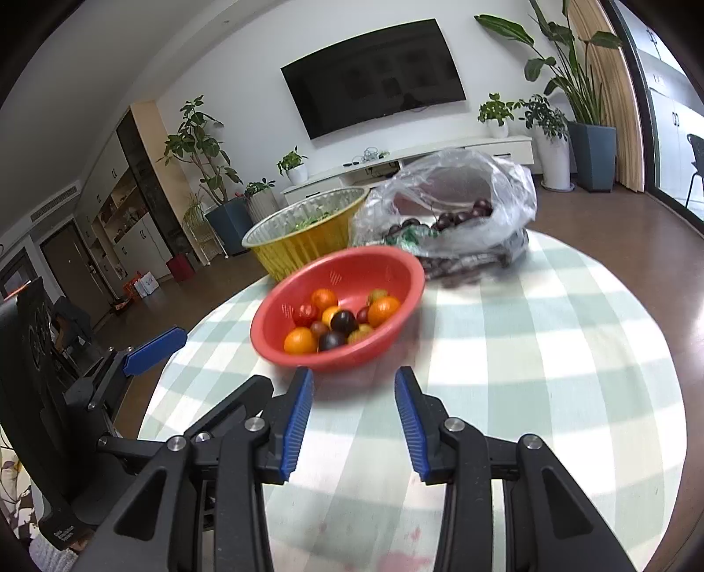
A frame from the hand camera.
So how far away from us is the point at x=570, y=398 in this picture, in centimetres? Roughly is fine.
Roughly 15 centimetres
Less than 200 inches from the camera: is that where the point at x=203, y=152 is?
Yep
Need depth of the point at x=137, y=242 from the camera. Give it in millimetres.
Roughly 2935 millimetres
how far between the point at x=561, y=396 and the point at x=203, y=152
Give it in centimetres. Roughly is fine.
Roughly 293 centimetres
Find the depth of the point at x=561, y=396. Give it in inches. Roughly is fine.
Roughly 6 inches
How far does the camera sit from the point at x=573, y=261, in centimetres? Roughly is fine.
Roughly 27 centimetres
